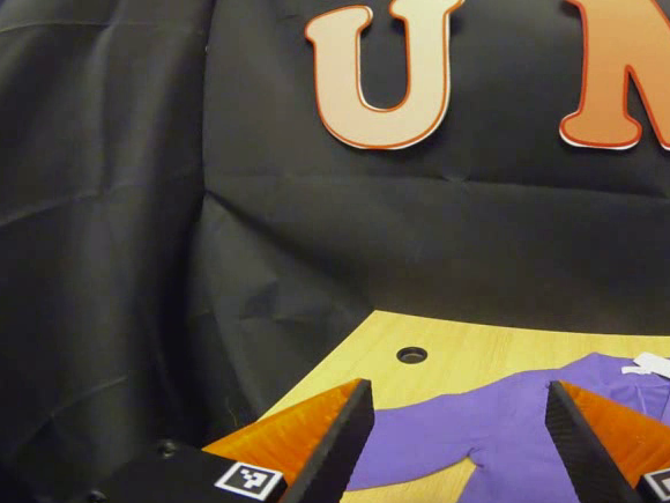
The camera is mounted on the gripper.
Input: Compared with pixel (304,158), is pixel (319,448) closer to the camera? Reply YES or NO.
Output: YES
Input: Tell me which of pixel (385,427) and pixel (166,185) is more distant from the lens. Answer in a sentence.
Output: Of pixel (385,427) and pixel (166,185), the more distant from the viewpoint is pixel (166,185).
Input: Compare pixel (634,464) with pixel (214,308): which one is closer to the camera? Answer in a sentence.
Output: Of pixel (634,464) and pixel (214,308), the one in front from the camera's view is pixel (634,464).
Input: Tell me the distance from the viewpoint to pixel (422,131). (Unit: millimetres) Answer in a sentence.
Output: The z-distance from the camera to pixel (422,131) is 601 mm.
